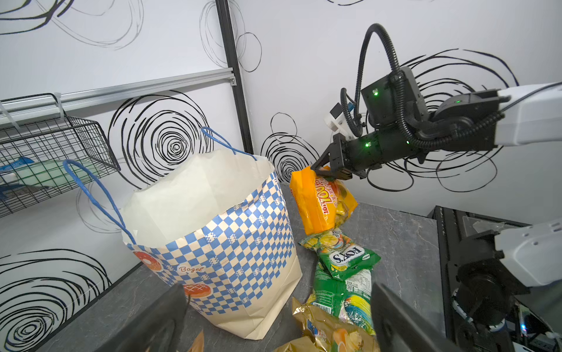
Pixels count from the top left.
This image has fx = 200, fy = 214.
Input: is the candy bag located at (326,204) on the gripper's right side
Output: Yes.
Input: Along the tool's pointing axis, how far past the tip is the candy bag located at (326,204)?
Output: Roughly 25.5 cm.
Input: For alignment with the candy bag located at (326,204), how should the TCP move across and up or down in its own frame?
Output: 9.5 cm to the right, 12.3 cm down.
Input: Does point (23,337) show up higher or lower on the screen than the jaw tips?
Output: Lower.
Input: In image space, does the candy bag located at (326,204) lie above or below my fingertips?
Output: Above.
